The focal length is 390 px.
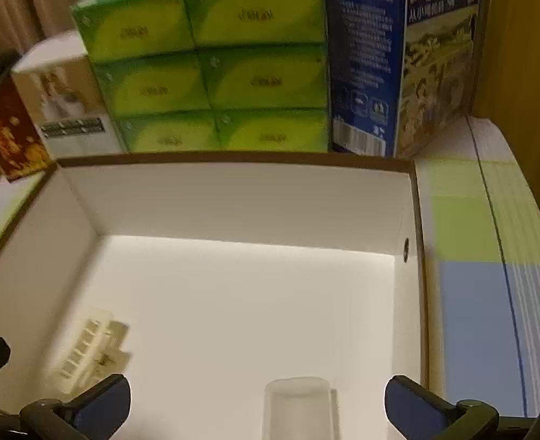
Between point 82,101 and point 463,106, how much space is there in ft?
1.723

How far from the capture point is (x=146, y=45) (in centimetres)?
39.1

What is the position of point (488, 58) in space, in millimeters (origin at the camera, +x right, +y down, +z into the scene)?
(306, -240, 478)

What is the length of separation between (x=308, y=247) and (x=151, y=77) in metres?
0.257

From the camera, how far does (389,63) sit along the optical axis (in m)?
0.366

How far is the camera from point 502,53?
46.7cm

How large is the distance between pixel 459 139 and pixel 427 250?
8.73 inches

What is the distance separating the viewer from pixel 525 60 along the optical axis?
0.464m

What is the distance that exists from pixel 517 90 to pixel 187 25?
18.38 inches

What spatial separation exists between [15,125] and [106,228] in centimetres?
24.1

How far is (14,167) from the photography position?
534 mm

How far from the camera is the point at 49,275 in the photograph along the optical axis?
357 mm

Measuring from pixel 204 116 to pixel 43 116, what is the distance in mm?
229

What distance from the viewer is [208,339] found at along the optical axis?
1.097ft

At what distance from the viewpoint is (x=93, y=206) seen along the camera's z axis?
0.405 meters

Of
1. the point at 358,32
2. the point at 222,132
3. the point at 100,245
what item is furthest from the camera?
the point at 222,132

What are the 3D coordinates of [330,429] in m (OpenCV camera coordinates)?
(0.046, 0.151, 0.264)

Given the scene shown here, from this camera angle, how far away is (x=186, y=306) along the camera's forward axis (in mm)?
360

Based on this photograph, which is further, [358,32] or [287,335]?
[358,32]

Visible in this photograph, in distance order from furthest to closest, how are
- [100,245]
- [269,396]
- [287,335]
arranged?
1. [100,245]
2. [287,335]
3. [269,396]

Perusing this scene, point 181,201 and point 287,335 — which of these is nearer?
point 287,335

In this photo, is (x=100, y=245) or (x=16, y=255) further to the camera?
(x=100, y=245)

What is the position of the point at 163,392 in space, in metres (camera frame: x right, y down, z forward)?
(-0.088, 0.141, 0.303)
